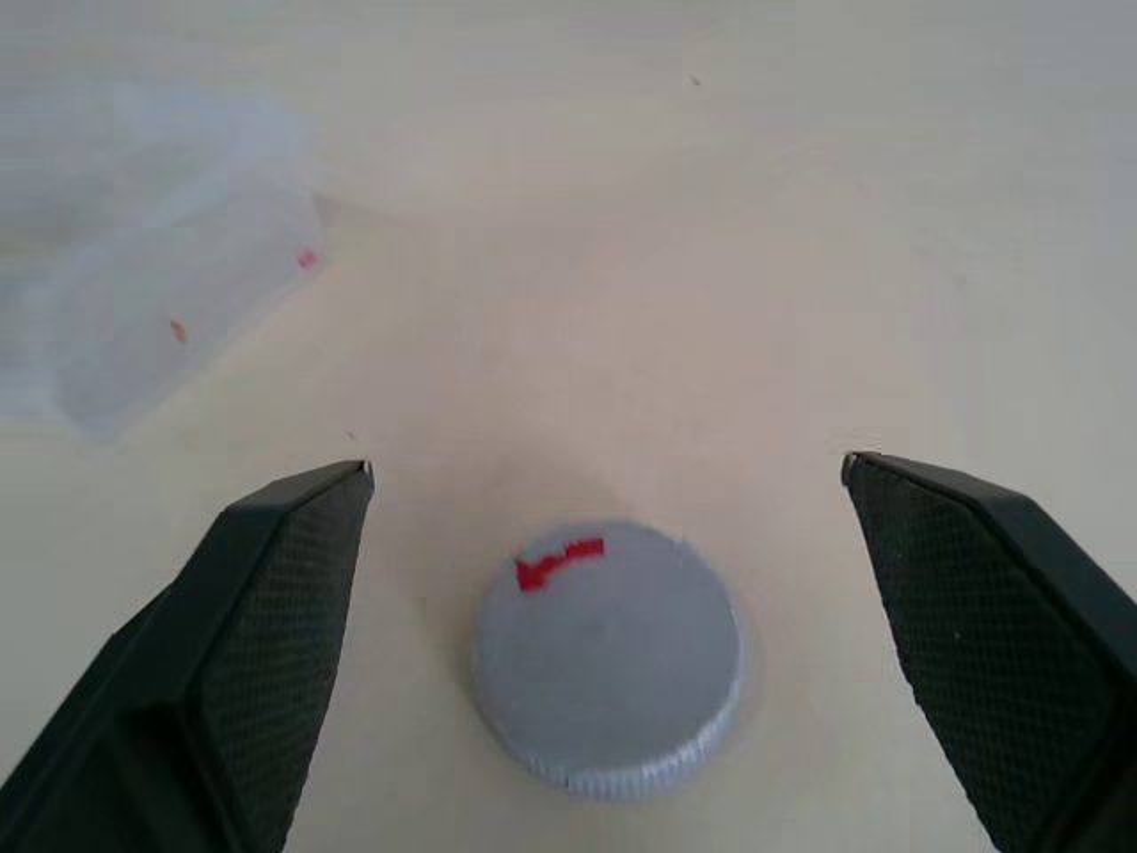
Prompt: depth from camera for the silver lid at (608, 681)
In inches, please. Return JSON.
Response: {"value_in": 5.1}

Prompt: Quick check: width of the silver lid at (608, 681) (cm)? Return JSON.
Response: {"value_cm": 5.2}

